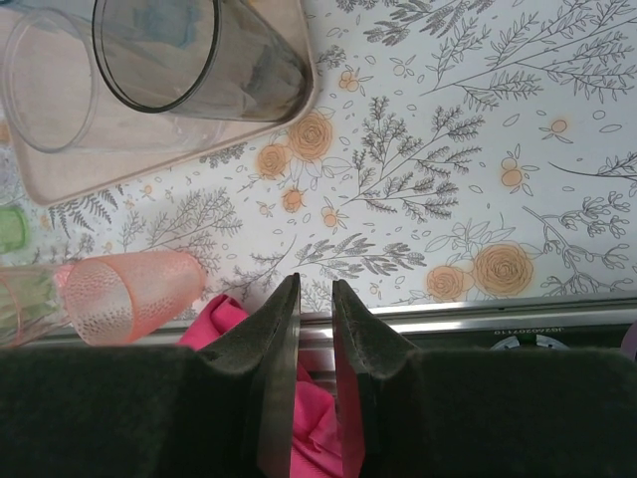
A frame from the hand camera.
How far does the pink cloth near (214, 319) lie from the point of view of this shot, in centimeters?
approx. 33.4cm
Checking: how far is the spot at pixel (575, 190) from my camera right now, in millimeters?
approx. 257mm
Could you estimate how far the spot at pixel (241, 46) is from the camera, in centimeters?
approx. 20.5cm
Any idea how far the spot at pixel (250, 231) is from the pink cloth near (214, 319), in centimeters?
approx. 8.3cm
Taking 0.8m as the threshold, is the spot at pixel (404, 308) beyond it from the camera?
no
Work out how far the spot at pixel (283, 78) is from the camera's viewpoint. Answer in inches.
approx. 10.4in
